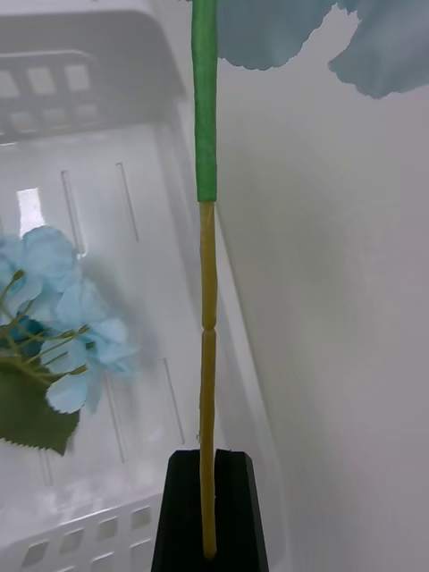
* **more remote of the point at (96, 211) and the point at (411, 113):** the point at (411, 113)
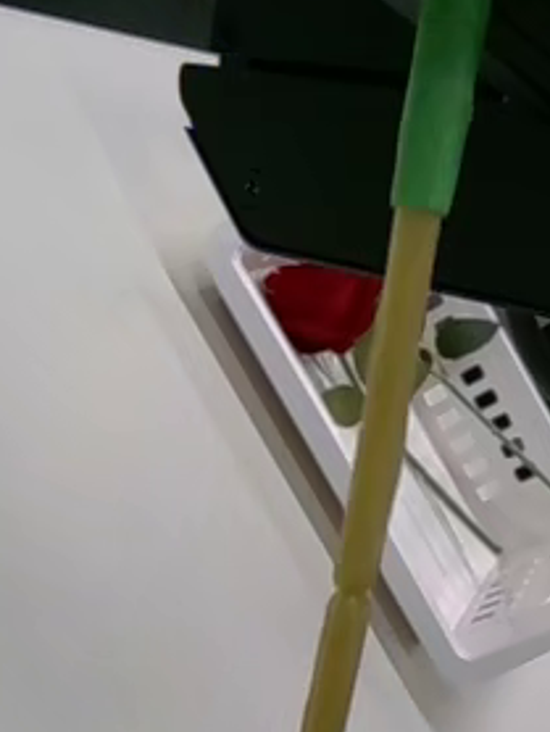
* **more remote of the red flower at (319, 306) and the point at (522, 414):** the point at (522, 414)
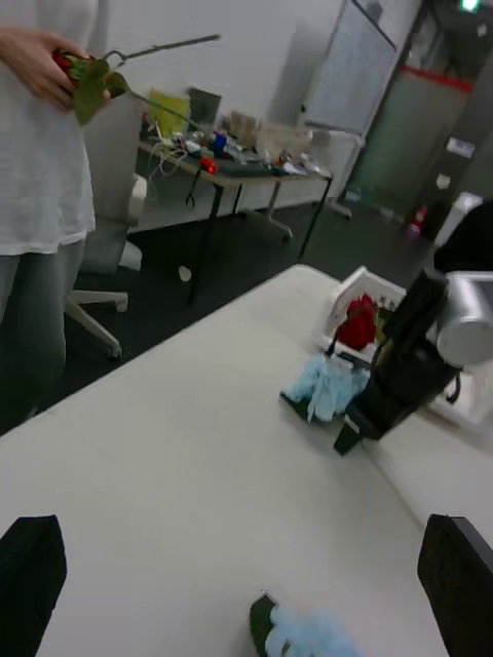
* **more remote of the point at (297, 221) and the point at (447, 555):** the point at (297, 221)
